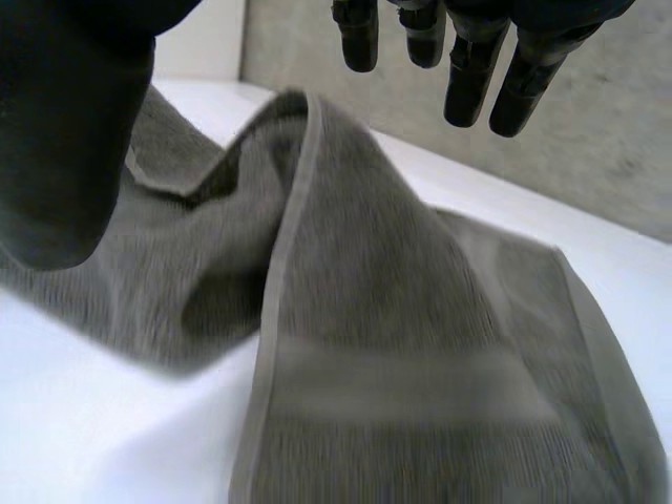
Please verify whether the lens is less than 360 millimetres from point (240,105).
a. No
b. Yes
a
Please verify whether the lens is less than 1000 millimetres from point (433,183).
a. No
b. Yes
b
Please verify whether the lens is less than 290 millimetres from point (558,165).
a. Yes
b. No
b
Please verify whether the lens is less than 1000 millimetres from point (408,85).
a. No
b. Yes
b
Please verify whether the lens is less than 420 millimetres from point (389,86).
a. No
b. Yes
a
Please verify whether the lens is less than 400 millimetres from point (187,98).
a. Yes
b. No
b
